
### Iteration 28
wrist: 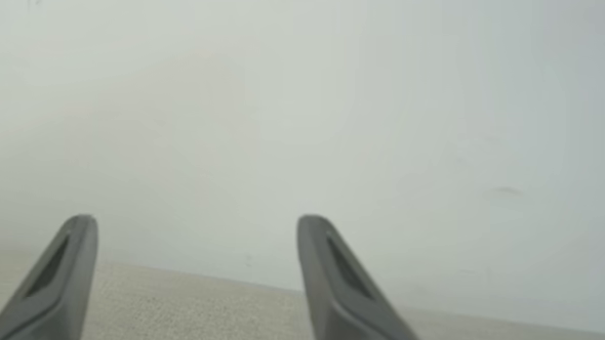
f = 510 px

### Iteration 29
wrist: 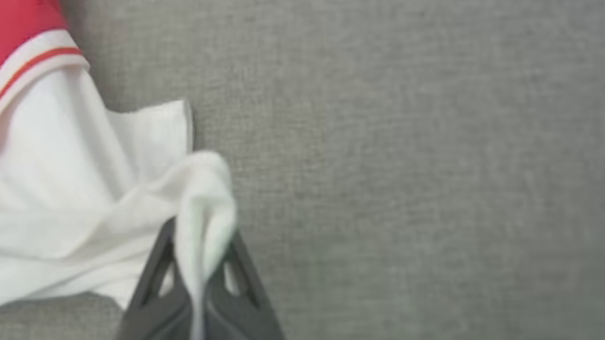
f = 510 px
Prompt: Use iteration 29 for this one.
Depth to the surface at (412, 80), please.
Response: 17.0 cm.

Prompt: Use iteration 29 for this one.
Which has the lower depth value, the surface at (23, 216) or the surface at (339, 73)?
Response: The surface at (23, 216).

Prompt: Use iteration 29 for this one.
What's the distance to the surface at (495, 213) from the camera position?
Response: 15.3 cm.

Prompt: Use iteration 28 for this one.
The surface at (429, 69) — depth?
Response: 55.6 cm.

